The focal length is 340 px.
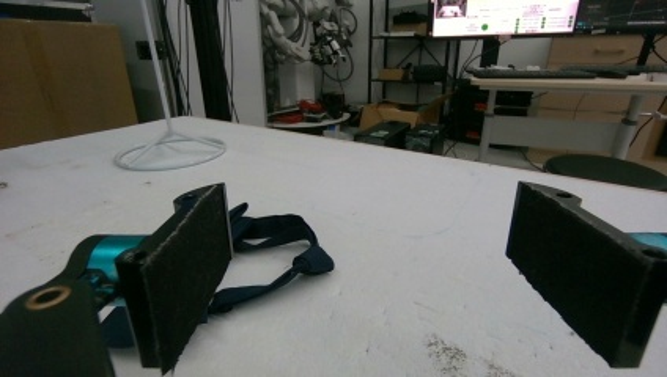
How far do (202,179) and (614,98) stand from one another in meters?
2.33

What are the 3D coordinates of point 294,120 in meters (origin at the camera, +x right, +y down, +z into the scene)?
(-0.349, -0.619, 3.129)

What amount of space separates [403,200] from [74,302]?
0.934ft

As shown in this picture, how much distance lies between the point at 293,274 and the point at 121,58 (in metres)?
2.22

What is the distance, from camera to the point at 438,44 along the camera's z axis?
10.020ft

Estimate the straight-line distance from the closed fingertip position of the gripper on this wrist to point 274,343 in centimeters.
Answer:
9.7

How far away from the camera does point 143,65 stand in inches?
88.56

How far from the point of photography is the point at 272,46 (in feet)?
9.35

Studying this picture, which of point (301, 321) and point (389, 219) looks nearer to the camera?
point (301, 321)

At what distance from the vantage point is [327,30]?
3.05 metres

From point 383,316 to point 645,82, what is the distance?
1.46 meters

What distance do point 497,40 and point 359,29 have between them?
205.8 cm

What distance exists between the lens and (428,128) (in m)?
1.92

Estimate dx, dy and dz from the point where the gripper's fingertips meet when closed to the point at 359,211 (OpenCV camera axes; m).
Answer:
(0.014, 0.014, 0.185)

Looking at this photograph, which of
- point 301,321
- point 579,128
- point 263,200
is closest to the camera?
point 301,321

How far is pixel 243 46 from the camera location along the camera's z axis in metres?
2.30

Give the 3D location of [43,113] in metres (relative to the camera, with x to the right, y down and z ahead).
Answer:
(-1.408, -0.360, 1.647)

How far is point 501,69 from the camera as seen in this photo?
142.7 centimetres

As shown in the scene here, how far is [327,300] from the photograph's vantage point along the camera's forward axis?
195 mm

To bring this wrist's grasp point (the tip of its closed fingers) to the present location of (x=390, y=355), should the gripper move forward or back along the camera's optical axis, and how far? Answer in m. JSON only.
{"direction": "forward", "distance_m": 0.048}

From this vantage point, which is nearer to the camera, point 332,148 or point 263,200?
point 263,200

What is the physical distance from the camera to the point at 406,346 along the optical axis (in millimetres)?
165

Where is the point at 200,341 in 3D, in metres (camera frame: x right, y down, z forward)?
(-0.066, 0.077, 0.169)

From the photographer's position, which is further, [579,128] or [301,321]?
[579,128]

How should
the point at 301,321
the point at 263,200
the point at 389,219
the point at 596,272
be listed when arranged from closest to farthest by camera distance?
the point at 596,272 → the point at 301,321 → the point at 389,219 → the point at 263,200

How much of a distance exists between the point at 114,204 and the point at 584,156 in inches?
51.88

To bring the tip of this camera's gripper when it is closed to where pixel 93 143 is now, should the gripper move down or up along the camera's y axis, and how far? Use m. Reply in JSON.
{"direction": "up", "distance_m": 0.074}
